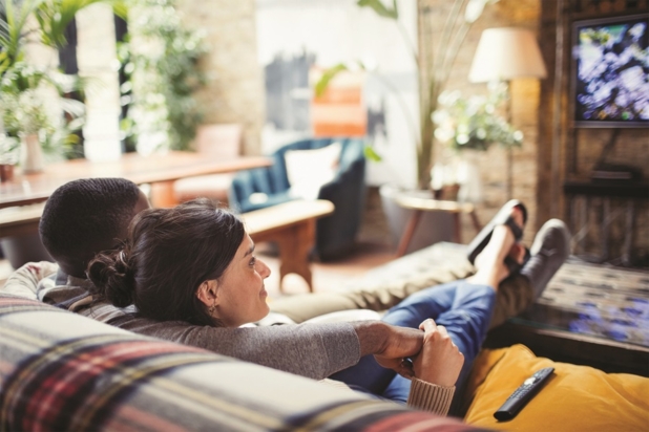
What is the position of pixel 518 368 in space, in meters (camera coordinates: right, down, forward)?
(0.52, 0.41, 1.67)

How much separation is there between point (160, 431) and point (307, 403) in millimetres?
149

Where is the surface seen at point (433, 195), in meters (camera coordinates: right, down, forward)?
(0.72, -0.13, 4.10)

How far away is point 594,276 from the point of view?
281 centimetres

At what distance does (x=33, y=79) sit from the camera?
3.46 metres

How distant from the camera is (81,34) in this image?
5.90 m

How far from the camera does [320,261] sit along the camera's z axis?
193 inches

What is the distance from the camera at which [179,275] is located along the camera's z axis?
46.3 inches

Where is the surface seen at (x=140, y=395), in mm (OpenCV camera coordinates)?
(-199, 195, 672)

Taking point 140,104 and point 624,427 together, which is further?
point 140,104

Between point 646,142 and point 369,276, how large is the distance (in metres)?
2.37

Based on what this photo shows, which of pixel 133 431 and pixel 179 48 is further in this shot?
pixel 179 48

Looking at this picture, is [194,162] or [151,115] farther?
[151,115]

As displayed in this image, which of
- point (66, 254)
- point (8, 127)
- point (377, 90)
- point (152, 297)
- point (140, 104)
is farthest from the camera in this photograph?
point (140, 104)

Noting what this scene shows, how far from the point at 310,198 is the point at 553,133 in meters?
1.85

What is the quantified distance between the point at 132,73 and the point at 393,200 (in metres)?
3.22

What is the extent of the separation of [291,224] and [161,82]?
118 inches

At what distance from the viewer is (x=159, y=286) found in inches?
46.3

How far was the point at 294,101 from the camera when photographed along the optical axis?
5.73m

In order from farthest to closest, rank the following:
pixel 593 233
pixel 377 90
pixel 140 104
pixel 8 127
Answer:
pixel 140 104, pixel 377 90, pixel 593 233, pixel 8 127

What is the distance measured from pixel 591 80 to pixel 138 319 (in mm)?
3644

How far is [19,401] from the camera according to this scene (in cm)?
74

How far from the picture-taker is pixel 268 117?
5930mm
